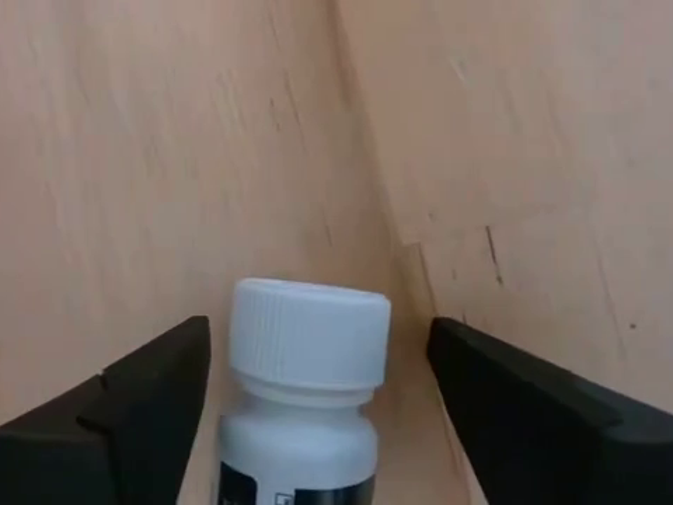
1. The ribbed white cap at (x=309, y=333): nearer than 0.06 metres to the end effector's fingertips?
yes
